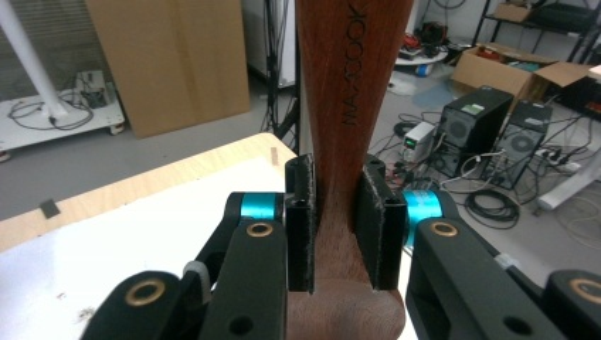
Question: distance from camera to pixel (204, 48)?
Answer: 5.8 feet

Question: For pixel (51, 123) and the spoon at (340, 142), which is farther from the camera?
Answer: pixel (51, 123)

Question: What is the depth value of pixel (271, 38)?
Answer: 4.9 feet

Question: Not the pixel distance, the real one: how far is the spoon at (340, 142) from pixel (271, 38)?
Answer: 5.1 feet

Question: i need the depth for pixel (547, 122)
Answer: 4.4 feet

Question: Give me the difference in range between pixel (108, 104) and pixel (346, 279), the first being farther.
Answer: 6.3 feet

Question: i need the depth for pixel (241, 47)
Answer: 6.2 feet

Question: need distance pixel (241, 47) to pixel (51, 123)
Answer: 4.0 feet

